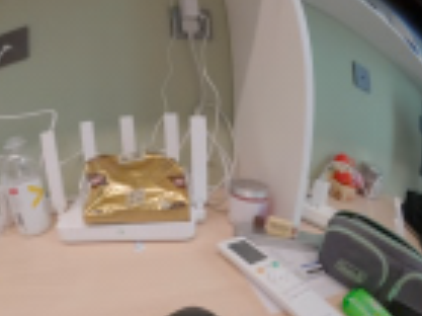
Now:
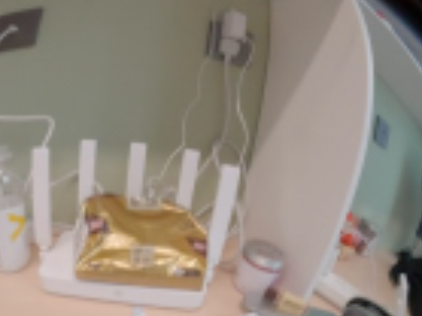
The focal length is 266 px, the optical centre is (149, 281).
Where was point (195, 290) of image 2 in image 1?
[185, 220]
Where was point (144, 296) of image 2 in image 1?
[142, 232]
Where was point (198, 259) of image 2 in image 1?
[181, 193]
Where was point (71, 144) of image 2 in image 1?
[73, 129]
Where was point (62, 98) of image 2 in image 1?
[60, 94]
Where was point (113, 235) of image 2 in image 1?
[111, 186]
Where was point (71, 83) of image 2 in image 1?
[65, 81]
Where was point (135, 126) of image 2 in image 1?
[124, 105]
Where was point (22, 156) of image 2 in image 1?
[36, 145]
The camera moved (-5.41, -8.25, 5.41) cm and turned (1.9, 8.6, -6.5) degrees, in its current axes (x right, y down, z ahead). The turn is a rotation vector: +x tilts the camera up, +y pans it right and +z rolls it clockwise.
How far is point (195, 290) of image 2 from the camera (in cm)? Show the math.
In image 1: (185, 220)
Lens distortion: small
Without the rotation = (185, 220) rotated by (-1.9, -8.6, 6.5) degrees = (151, 232)
Disparity in y = 232 - 290 = -58 px
Pixels from centre = 232 - 281 = -49 px
Depth = (focal length * move down - pixels from centre * move ahead) / disparity = (266 * (-8.25) - (-49) * 5.41) / (-58) = (-2194.5 - (-265.09)) / (-58) = -1929.41 / (-58) = 33.3 cm
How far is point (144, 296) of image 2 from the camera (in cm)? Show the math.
In image 1: (142, 232)
Lens distortion: small
Without the rotation = (142, 232) rotated by (-1.9, -8.6, 6.5) degrees = (107, 238)
Disparity in y = 238 - 296 = -58 px
Pixels from centre = 238 - 281 = -43 px
Depth = (focal length * move down - pixels from centre * move ahead) / disparity = (266 * (-8.25) - (-43) * 5.41) / (-58) = (-2194.5 - (-232.63)) / (-58) = -1961.87 / (-58) = 33.8 cm
